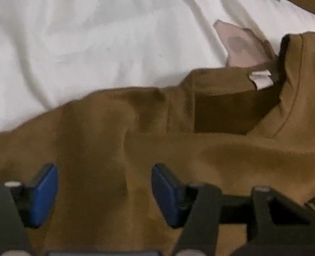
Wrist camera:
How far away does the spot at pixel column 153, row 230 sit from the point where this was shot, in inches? ~6.8 inches
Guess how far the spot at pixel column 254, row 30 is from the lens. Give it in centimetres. ~34.3 centimetres
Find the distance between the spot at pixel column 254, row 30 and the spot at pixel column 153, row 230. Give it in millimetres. ~273 millimetres
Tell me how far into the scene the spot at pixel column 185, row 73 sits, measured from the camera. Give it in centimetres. ~26.7 centimetres
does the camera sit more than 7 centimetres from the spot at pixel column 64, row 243 yes
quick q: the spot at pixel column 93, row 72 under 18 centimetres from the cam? no
